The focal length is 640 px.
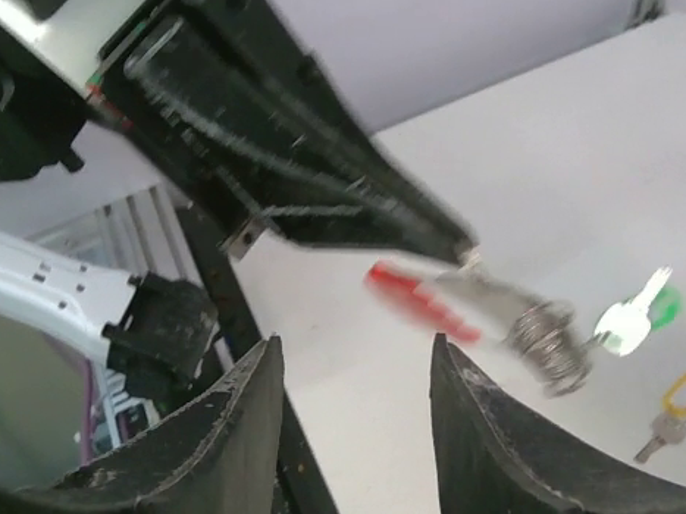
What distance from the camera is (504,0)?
82.6cm

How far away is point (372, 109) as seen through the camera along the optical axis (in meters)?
0.859

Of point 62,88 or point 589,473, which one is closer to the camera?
point 589,473

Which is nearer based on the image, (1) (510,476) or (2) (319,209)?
(1) (510,476)

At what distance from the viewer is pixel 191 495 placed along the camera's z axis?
0.067 meters

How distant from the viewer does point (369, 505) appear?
0.517 metres

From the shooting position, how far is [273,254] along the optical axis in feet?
2.321

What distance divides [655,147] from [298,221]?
2.002 ft

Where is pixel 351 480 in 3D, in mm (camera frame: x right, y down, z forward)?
(8, 191, 532)

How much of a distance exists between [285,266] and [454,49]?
0.387 meters

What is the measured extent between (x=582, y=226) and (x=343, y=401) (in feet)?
1.024

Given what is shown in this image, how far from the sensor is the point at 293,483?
1.786ft

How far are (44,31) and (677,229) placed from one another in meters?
0.619

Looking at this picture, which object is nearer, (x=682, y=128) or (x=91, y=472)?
(x=91, y=472)

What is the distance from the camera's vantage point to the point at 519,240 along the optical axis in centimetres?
66.3

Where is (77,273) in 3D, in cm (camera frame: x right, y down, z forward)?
(-20.1, 1.3, 48.6)

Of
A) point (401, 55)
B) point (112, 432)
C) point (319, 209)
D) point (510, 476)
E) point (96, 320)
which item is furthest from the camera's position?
point (401, 55)

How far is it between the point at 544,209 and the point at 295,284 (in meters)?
0.281

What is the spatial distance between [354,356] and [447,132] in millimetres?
329

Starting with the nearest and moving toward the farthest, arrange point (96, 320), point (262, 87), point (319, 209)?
point (262, 87)
point (319, 209)
point (96, 320)

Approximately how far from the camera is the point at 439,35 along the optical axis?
0.823 metres

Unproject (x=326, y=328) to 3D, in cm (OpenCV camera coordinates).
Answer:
(-1.6, 7.2, 63.3)

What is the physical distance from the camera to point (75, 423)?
1.981ft
